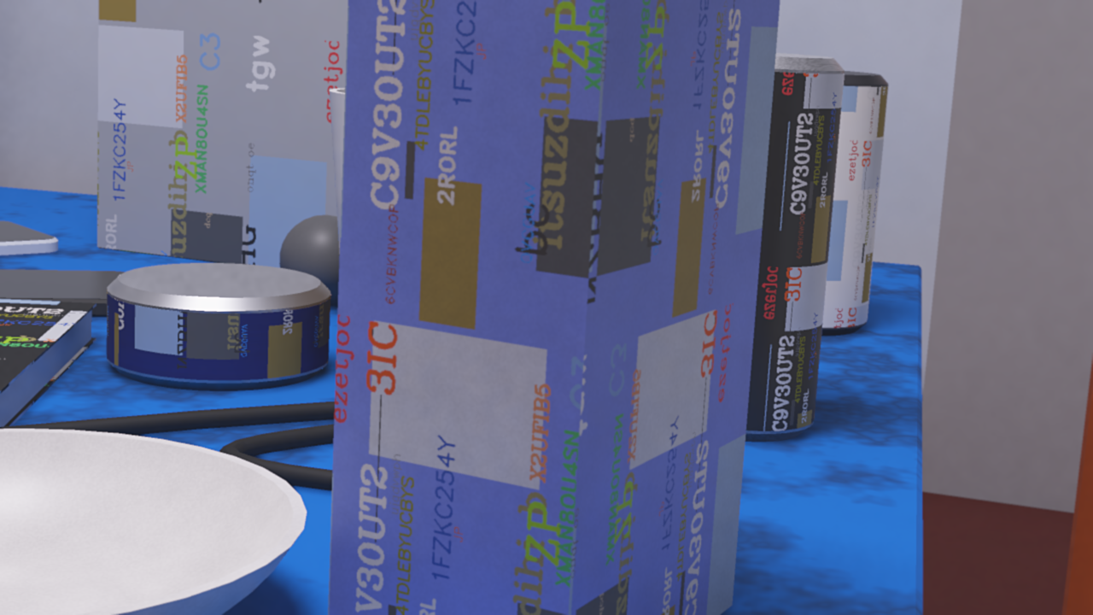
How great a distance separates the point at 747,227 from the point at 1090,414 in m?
1.494

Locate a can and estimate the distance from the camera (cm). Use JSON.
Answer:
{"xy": [218, 326], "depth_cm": 60.6}

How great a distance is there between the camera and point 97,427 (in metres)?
0.541

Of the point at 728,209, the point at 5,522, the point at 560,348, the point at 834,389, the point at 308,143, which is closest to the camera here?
the point at 560,348

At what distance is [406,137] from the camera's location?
1.116 feet

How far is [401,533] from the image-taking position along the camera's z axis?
354 mm

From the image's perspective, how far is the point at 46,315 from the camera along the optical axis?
0.656m

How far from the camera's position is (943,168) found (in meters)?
1.085

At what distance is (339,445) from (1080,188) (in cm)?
273.4

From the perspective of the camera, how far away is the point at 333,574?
0.365 meters

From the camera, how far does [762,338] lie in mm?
575

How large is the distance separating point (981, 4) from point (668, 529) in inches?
106.10

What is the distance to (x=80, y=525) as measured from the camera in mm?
429

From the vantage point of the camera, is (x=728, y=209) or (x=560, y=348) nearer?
(x=560, y=348)

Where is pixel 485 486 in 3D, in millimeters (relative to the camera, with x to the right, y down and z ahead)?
(-13, 37, 343)

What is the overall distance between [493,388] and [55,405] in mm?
293

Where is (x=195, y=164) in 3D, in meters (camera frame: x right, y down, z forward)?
(-0.186, -0.076, 0.886)

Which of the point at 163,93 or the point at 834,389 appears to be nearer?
the point at 834,389
